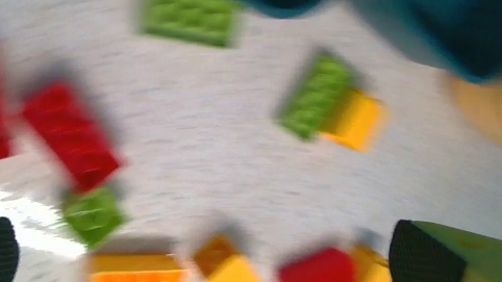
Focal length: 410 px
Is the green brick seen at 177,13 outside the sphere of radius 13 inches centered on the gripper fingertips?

nope

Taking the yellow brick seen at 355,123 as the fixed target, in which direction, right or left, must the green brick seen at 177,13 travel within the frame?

right

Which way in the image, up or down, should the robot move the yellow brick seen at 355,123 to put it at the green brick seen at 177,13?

up

